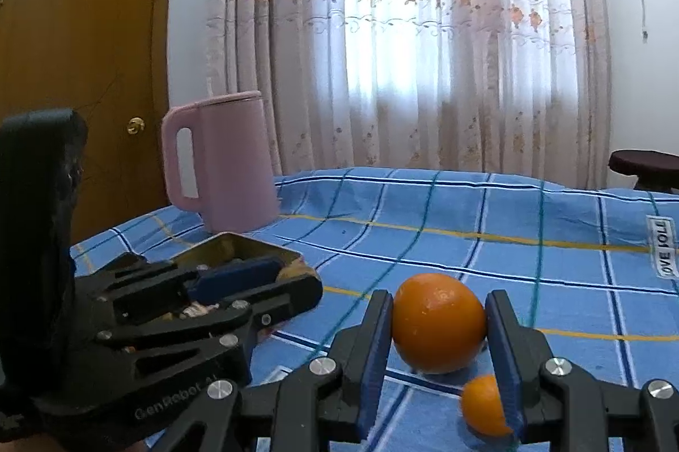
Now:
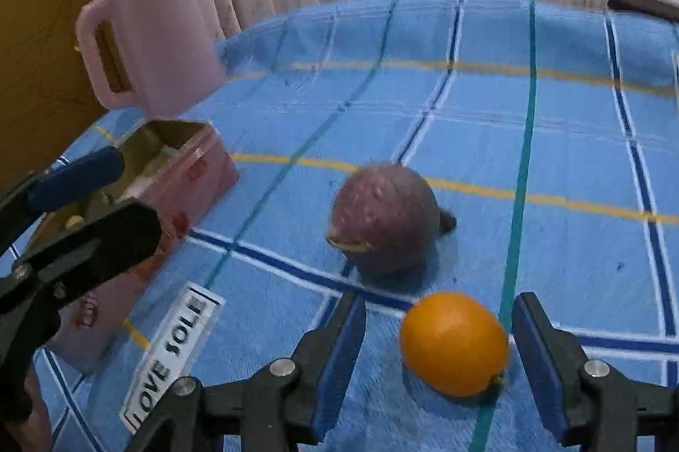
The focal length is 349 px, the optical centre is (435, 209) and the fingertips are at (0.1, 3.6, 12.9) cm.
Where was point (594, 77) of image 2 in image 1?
[586, 244]
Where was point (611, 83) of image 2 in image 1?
[599, 247]
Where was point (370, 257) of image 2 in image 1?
[425, 355]
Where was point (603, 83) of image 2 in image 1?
[593, 248]
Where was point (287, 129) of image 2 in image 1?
[350, 271]
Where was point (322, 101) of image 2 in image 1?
[376, 254]
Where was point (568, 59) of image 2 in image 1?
[567, 231]
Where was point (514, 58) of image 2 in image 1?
[527, 231]
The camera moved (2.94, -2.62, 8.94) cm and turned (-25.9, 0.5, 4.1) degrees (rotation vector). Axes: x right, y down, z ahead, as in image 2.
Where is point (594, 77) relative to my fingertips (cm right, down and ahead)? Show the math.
Same point in image 1: (586, 244)
Lens distortion: too large to triangulate
Depth by eye: about 27.2 cm
Right of the camera: about 14.2 cm
Down from the camera: about -11.8 cm
From the fingertips = (right, down, depth) - fingertips = (14.2, -11.8, 27.2) - (0.1, 3.6, 12.9) = (14.1, -15.4, 14.3) cm
Between the fingers? no
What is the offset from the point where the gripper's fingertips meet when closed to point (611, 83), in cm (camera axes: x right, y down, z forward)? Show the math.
Same point in image 1: (599, 247)
Lens distortion: too large to triangulate
Depth by eye: about 26.7 cm
Right of the camera: about 15.6 cm
Down from the camera: about -11.2 cm
From the fingertips = (right, down, depth) - fingertips = (15.6, -11.2, 26.7) - (0.1, 3.6, 12.9) = (15.5, -14.8, 13.8) cm
Between the fingers? no
